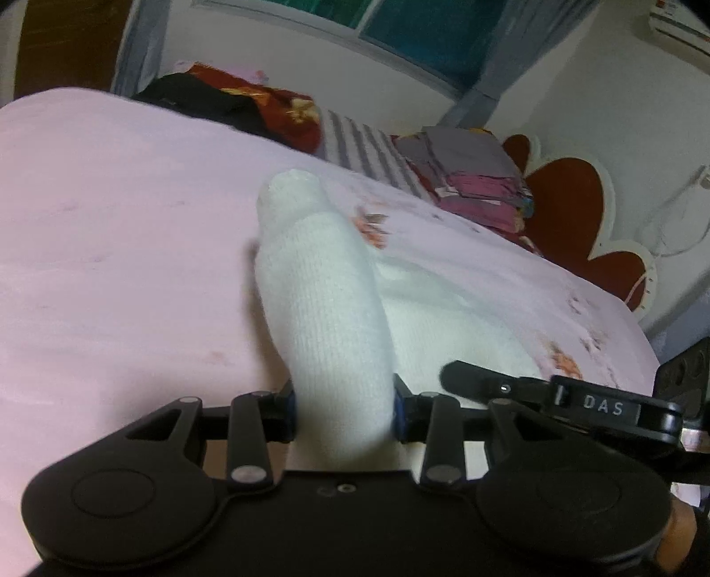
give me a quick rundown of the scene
A black gripper is pinching a white knit cloth on a bed with a pale pink floral sheet. Behind it are a stack of folded fabrics, a striped cloth and some dark and red-orange textiles, near a brown headboard with a scalloped white edge. There's a curtained window at the back and part of an air conditioner in the upper right corner.
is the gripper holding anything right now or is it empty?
It's holding something, with fabric pinched between its jaws.
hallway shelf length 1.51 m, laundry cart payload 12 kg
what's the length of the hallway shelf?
1.51 m
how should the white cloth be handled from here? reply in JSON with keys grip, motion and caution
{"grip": "keep a light but firm pinch on the bunched fabric", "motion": "lift slowly straight up before moving sideways", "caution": "avoid dragging the bedsheet along with it"}
Estimate the true distance between the bed at (111, 222) and the white knit garment at (320, 284). I need it in millimeters. A rough figure will do. Say it as you would aloud.
One hundred ninety-three millimetres
Can you tell how far the white knit garment at (320, 284) is from the camera? I need it in millimeters. A rough figure will do. Say it as you would aloud.
One hundred forty millimetres
what depth is the bed at (111, 222) at
I need it in millimeters. A rough figure will do. Say it as you would aloud.
Two hundred two millimetres
Distance of pixel (561, 521) from the lens? I need it in millimeters. A rough figure will do. Say it as you would aloud.
Thirty-eight millimetres
